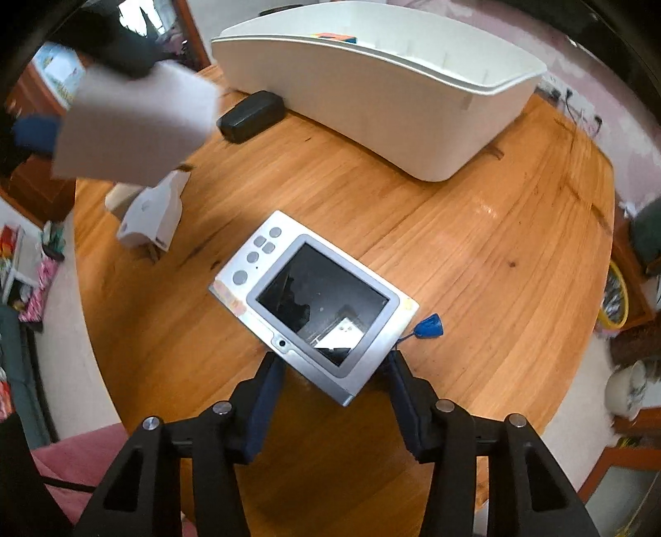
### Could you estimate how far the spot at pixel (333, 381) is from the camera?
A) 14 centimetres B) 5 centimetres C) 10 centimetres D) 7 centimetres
C

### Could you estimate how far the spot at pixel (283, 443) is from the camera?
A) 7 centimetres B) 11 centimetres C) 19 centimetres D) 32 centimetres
B

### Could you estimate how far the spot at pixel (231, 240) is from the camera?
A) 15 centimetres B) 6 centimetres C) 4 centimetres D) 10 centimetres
A

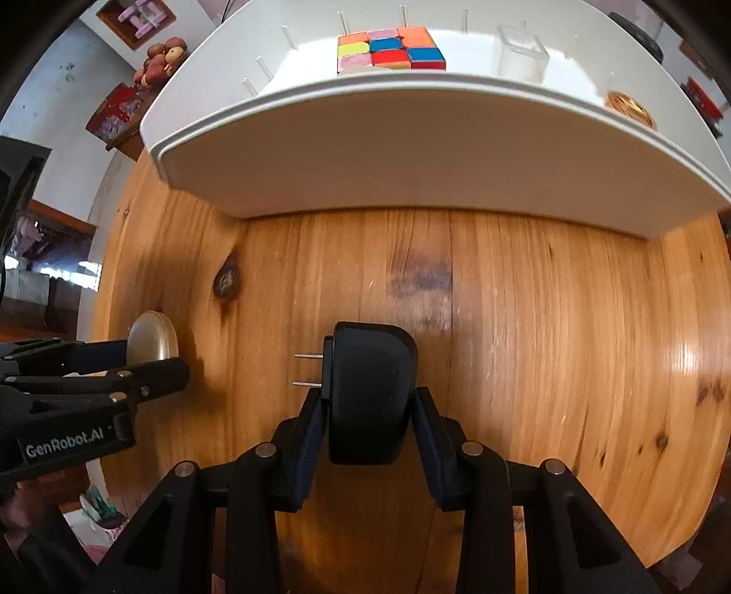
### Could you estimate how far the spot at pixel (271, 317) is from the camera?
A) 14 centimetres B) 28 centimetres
A

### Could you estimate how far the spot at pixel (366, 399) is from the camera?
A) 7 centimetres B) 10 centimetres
B

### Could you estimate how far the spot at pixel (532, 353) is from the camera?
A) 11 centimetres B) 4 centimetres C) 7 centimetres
A

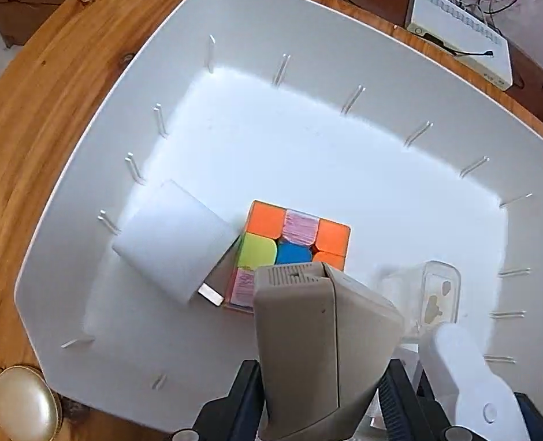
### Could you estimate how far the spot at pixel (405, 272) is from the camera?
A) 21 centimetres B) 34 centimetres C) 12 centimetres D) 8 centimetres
A

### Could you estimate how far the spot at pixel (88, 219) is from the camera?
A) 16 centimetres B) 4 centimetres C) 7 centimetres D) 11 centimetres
A

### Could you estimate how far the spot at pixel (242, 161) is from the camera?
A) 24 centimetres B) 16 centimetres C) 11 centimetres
A

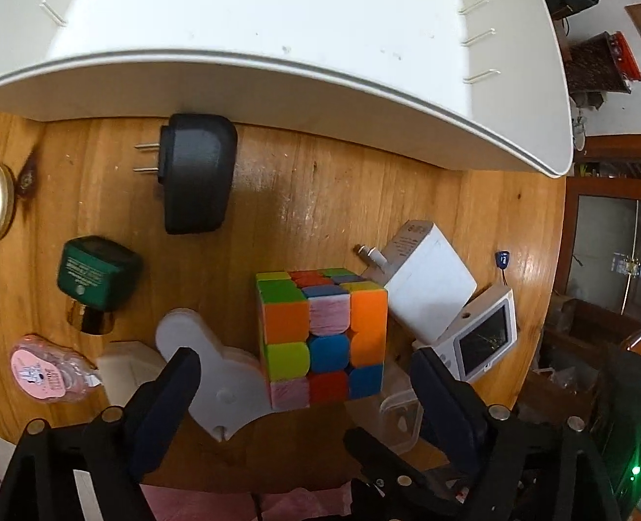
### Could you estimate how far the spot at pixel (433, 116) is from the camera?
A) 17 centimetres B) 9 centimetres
B

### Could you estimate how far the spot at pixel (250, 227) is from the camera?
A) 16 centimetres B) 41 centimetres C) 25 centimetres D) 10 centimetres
A

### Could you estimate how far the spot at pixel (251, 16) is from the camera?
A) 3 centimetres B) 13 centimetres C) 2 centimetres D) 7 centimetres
B

